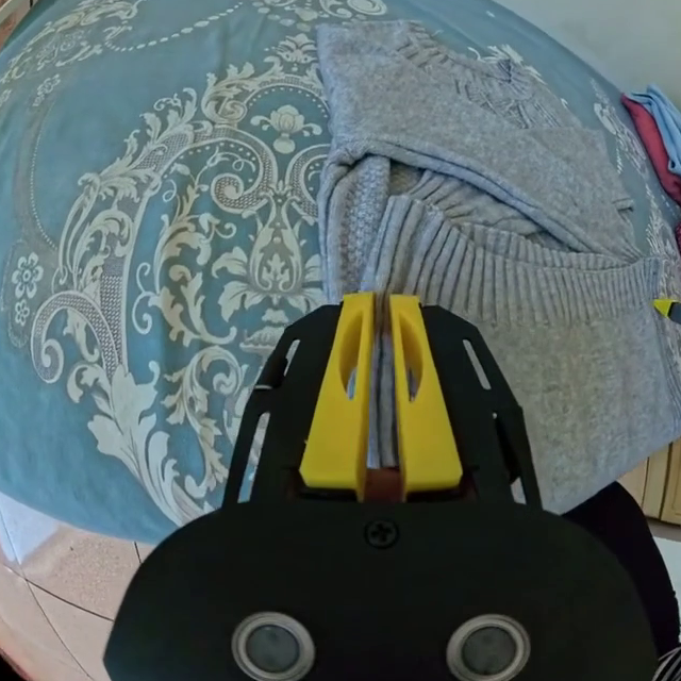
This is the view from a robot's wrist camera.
Checking: how far is point (354,220) from my camera right now?
A. 12cm
B. 23cm
-> B.
Q: distance between point (608,448) and point (421,458)?
A. 36cm
B. 10cm
C. 5cm
D. 19cm
-> A.
Depth estimate for point (215,464), please.
A. 21cm
B. 54cm
C. 33cm
-> A.
Which one's nearer, point (608,448) or point (214,442)?
A. point (214,442)
B. point (608,448)
-> A.
